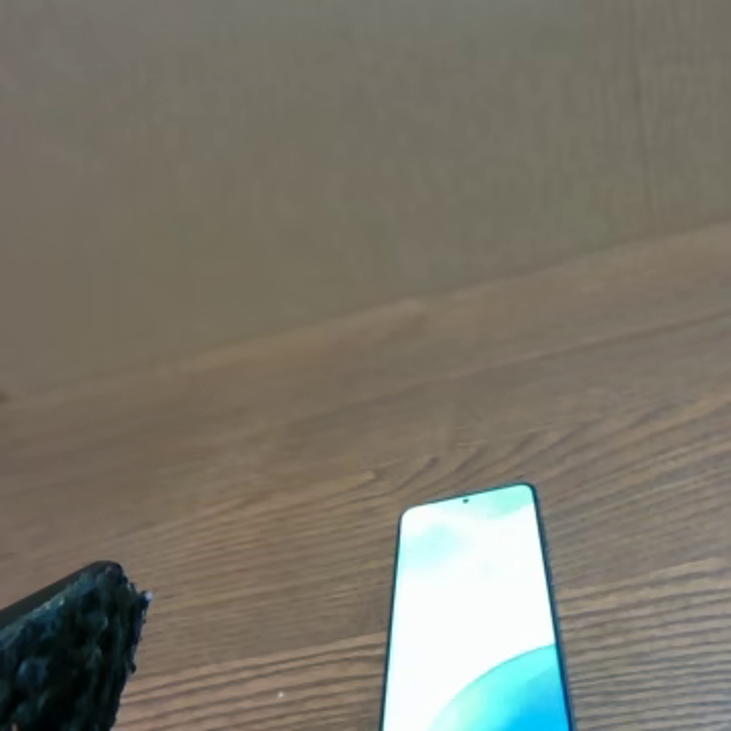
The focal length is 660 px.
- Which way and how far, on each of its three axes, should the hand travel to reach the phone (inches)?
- right: 0.3 inches, down: 6.0 inches, forward: 5.0 inches
